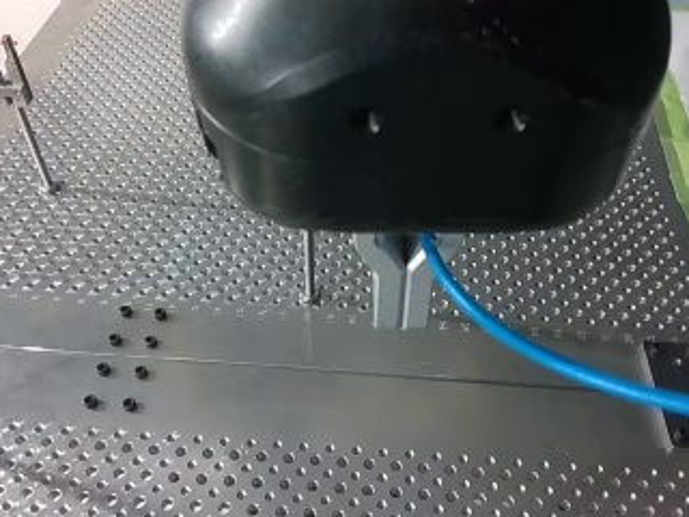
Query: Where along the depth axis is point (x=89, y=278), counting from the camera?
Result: 23.8in
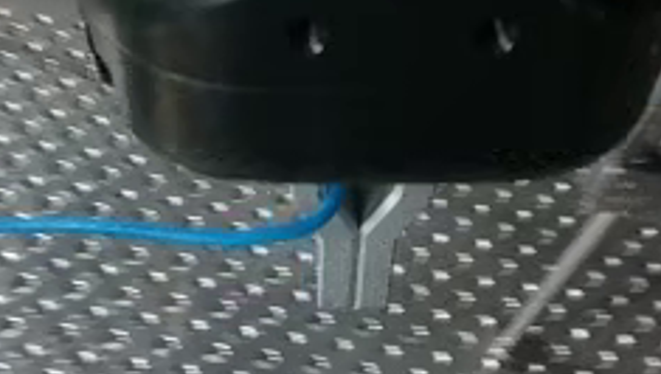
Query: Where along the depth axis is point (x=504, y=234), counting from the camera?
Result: 15.6in
